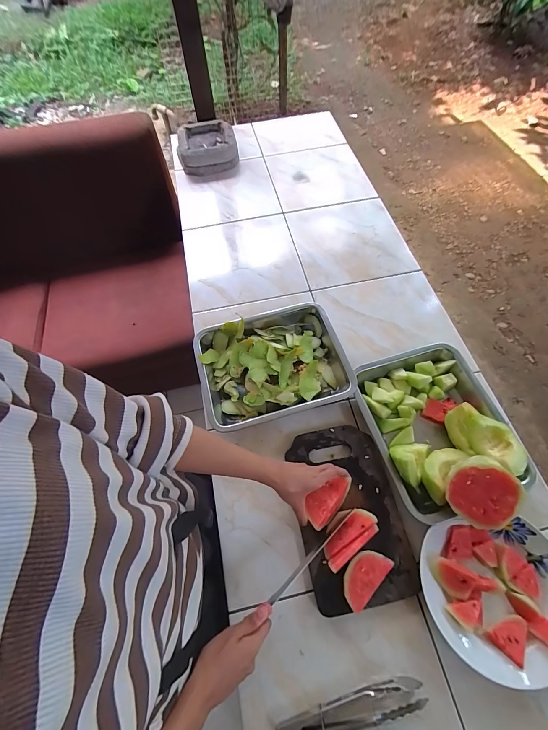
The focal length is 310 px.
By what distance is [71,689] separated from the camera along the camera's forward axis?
172 millimetres

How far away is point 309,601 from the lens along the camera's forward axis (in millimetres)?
500

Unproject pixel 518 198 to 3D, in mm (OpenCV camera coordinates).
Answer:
(1688, -1149, 2136)

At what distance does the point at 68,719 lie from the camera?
0.170 metres

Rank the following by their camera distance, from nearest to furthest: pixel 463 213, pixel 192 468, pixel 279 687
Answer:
1. pixel 192 468
2. pixel 279 687
3. pixel 463 213

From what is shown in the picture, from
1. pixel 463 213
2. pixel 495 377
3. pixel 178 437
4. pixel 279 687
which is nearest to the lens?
pixel 178 437

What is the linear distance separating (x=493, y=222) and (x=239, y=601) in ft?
8.469

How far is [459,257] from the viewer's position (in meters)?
1.991

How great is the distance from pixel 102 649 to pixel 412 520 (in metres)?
0.477

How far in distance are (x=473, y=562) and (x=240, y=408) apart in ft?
1.555

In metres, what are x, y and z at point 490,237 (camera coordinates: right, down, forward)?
(1.414, -0.833, 2.022)

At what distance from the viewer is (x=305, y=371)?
0.649m

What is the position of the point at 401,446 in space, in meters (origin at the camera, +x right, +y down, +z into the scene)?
(0.241, 0.154, 0.585)

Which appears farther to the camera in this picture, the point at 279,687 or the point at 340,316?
the point at 340,316

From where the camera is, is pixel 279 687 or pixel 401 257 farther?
pixel 401 257

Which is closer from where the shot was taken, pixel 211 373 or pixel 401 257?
pixel 211 373

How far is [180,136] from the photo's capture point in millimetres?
962

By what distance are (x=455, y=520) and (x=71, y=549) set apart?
0.556 m

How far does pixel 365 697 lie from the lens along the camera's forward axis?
435 millimetres

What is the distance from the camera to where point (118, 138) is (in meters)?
1.004

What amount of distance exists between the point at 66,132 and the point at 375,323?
1216 mm

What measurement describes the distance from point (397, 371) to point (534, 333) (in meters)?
1.614

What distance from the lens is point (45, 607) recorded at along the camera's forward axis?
0.172 metres
